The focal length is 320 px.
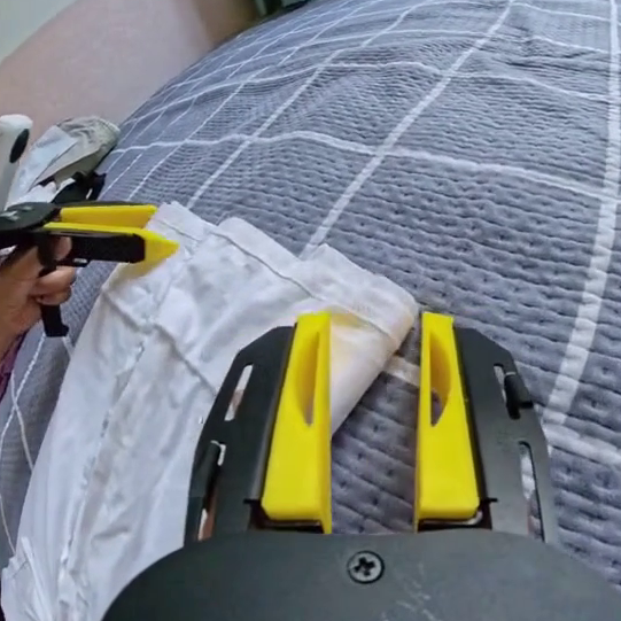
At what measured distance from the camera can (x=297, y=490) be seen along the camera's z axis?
0.212 ft

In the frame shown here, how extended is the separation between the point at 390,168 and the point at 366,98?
0.405 ft

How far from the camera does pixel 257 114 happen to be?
35.9 cm

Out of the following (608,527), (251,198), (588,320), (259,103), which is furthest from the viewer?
(259,103)

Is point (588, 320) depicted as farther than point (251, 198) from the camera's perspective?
No

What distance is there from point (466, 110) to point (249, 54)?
0.643m

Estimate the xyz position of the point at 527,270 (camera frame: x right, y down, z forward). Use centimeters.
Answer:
(10.8, -2.2, 13.6)

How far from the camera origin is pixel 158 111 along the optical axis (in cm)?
69.3

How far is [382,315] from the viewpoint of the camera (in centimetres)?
14.9

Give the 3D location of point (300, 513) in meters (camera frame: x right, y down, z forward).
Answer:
(-0.004, 0.042, 0.061)

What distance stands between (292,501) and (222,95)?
0.599m

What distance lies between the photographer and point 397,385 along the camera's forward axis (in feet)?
0.474

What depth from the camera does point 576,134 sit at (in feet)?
0.517

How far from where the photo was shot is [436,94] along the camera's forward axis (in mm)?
242

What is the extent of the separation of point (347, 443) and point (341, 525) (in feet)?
0.125

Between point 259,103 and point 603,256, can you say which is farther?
point 259,103

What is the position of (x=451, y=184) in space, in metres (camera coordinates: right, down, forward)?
(0.088, -0.083, 0.185)

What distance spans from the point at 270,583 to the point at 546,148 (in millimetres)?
260

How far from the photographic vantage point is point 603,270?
11.3 centimetres

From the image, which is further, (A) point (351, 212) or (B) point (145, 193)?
(B) point (145, 193)

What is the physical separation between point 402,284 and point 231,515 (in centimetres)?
13.8

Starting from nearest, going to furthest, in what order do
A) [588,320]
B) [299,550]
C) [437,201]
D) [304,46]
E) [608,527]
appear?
[299,550]
[608,527]
[588,320]
[437,201]
[304,46]

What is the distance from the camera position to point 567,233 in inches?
5.19
